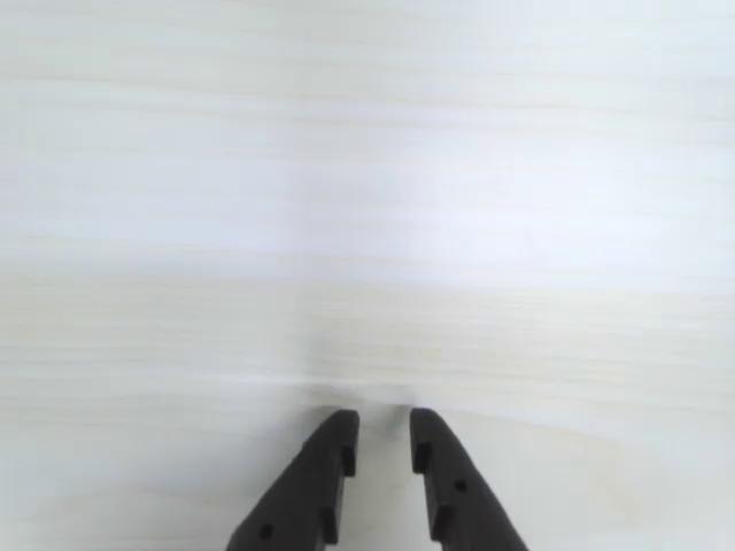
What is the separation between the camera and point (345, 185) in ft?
0.427

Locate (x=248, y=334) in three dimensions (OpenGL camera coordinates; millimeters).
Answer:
(-29, -11, -131)

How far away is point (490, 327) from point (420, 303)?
2.5 centimetres

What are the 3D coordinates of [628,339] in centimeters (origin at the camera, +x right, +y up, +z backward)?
(9.7, -1.2, -13.2)

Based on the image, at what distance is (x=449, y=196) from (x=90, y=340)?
0.127 meters

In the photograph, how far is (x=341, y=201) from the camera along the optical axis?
13.0 cm

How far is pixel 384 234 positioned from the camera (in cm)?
13.1

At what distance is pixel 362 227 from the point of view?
0.429ft

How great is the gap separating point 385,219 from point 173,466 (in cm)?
10.7

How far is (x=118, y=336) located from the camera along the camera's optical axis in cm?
13.1

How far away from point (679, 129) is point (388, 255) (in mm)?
105

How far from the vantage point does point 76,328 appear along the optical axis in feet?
0.429

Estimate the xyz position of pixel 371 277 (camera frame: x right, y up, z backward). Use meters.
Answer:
(0.012, 0.008, -0.131)

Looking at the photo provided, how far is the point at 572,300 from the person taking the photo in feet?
0.433

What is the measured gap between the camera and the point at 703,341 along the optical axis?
5.18 inches

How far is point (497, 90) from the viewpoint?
130mm

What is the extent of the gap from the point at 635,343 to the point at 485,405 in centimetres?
5.3
